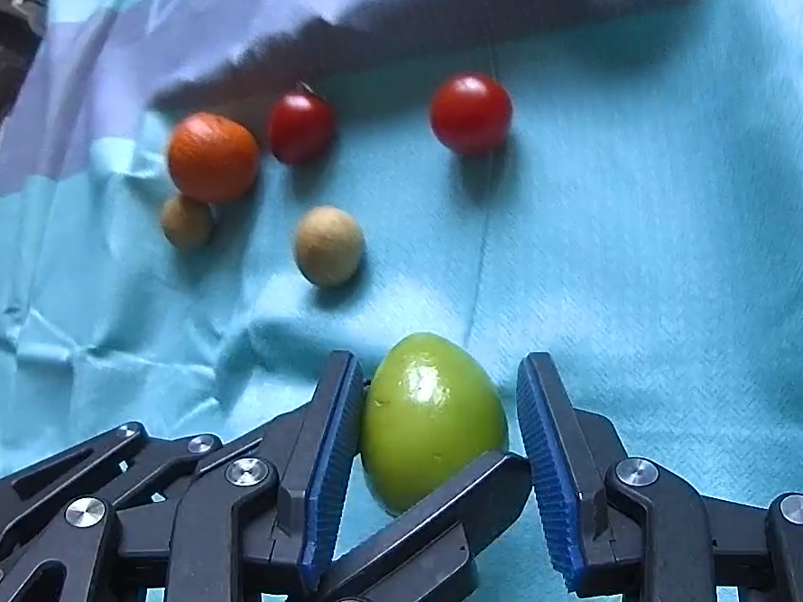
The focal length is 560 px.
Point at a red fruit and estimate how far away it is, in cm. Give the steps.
Position in the image: (470, 113)
Opposite edges: (430, 114), (512, 114)
Size in the image = 512 − 430 = 82 px
Physical size ≈ 2.7 cm
Distance = focal length × physical size / size in the image = 560 × 2.7 / 82 = 18.4 cm
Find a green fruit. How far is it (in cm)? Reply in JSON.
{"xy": [435, 411], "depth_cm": 10.9}
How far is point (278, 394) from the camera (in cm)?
19.0
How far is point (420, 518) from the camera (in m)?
0.084
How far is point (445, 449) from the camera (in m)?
0.106
